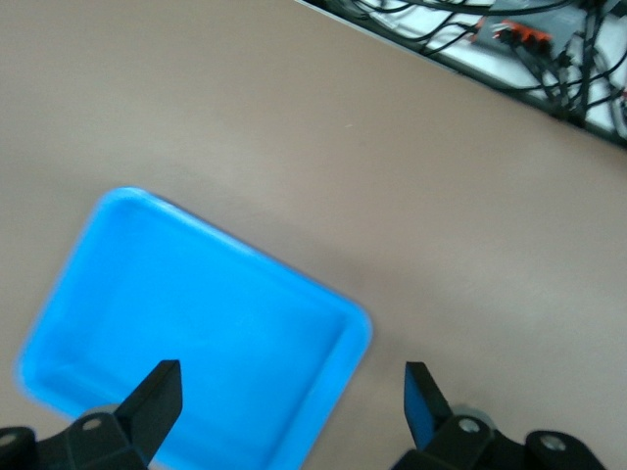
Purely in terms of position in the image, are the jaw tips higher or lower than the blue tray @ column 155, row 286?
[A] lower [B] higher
[A]

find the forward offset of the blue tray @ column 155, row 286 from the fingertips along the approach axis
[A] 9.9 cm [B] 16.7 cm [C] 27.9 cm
[C]

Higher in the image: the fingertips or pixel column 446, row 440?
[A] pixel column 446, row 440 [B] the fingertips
[B]

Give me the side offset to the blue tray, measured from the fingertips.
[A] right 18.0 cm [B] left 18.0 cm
[B]

